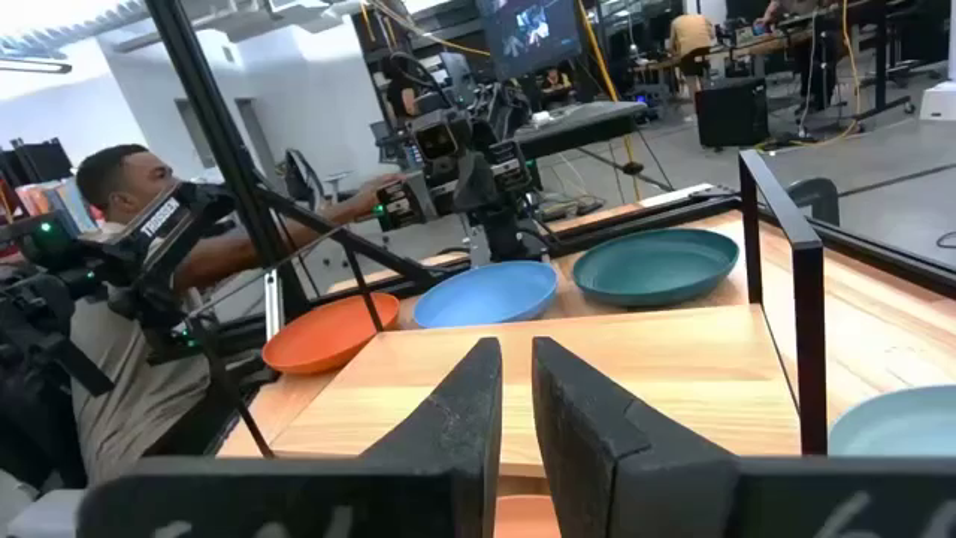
How far to the side of the end effector does the light blue plate at (901, 425) lie? [centimetres] Just the number. Count right as positive.

26.8

In the camera's picture, would you move the gripper up or down to point at the light blue plate at (901, 425)?

down

How far away from the viewer does the light blue plate at (901, 425) sit? [centimetres] Just the number.

31.6

